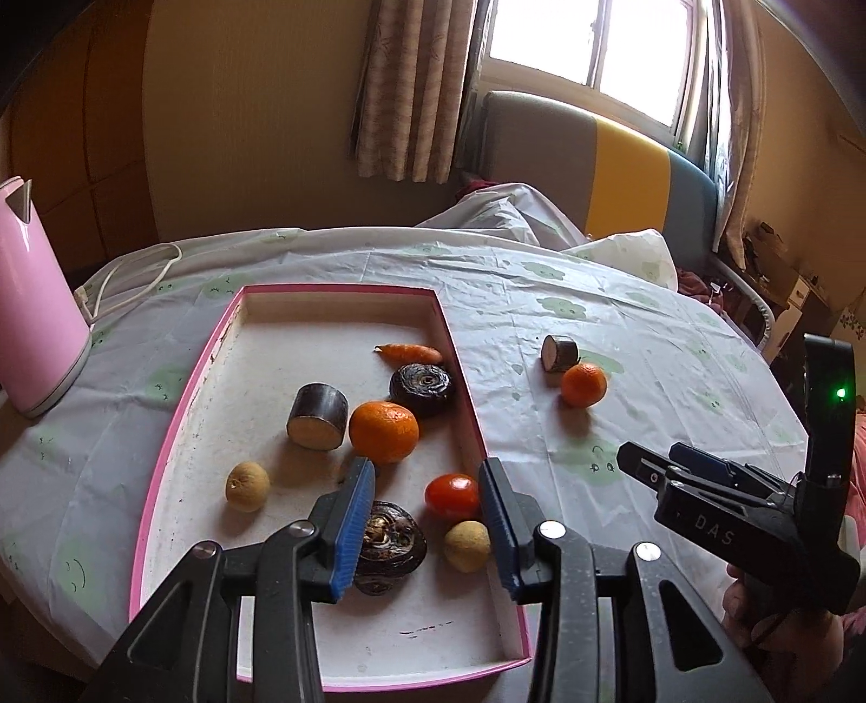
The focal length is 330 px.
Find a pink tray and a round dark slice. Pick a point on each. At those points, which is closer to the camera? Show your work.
Pink tray: pixel (446, 625), depth ≈ 13.4 cm
Round dark slice: pixel (422, 389), depth ≈ 22.0 cm
Depths: 13.4 < 22.0
Closer: pink tray
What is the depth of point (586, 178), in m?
0.889
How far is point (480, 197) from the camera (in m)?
0.719
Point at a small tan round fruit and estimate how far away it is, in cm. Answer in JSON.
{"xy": [248, 484], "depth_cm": 15.2}
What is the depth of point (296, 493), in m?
0.176
